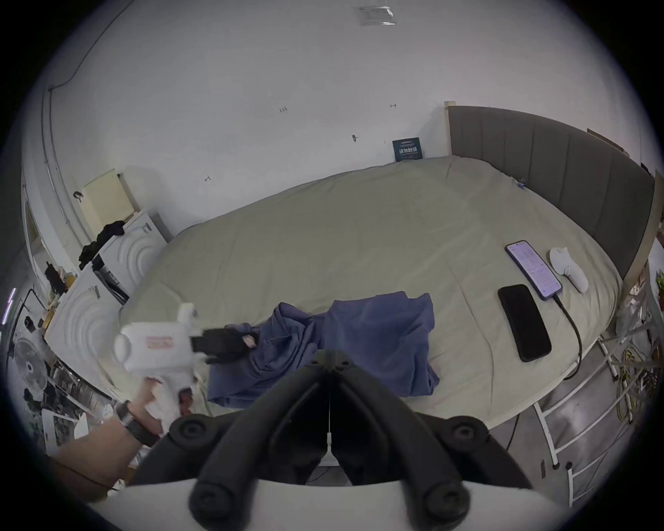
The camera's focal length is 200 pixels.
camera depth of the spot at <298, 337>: 29.0 cm
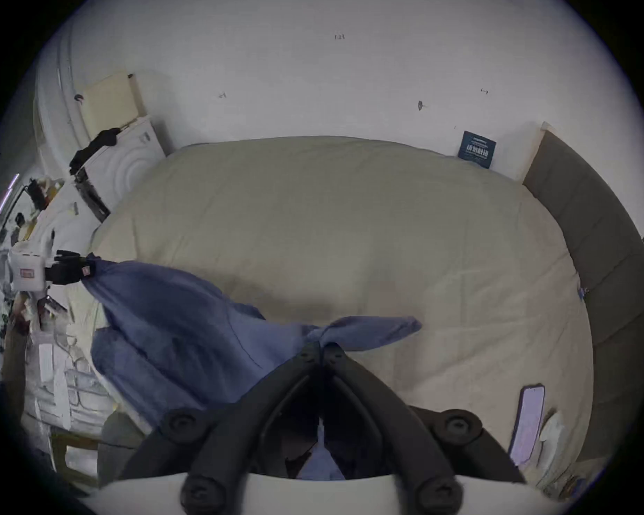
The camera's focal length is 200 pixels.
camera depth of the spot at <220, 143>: 86.4 cm
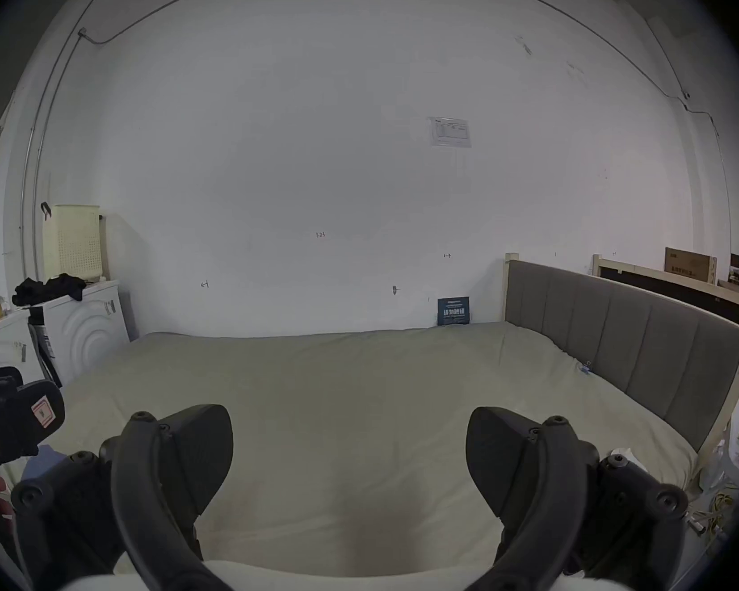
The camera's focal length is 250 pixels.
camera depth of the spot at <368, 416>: 58.8 cm
